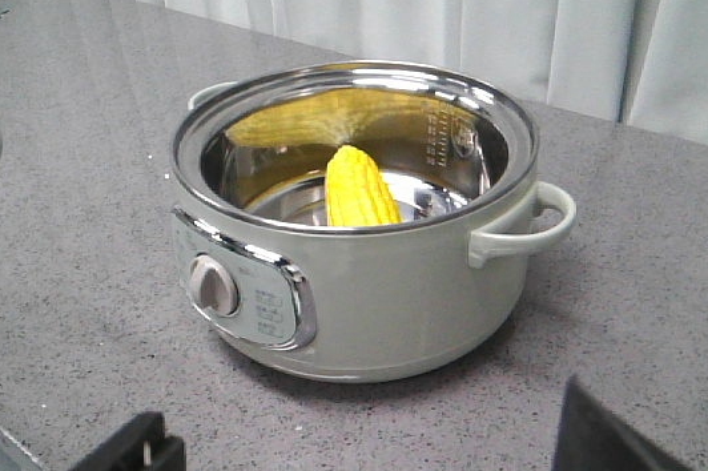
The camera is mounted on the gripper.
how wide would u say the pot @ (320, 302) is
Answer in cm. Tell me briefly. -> The true width of the pot @ (320, 302) is 23.6 centimeters.
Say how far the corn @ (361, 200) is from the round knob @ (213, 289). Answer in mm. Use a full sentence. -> A straight line from the corn @ (361, 200) to the round knob @ (213, 289) would be 115 millimeters long.
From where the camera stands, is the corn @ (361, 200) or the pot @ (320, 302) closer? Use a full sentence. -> In the depth comparison of the corn @ (361, 200) and the pot @ (320, 302), the closer one is the pot.
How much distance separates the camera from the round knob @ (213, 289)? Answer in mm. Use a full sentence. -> The z-distance from the camera to the round knob @ (213, 289) is 391 millimeters.
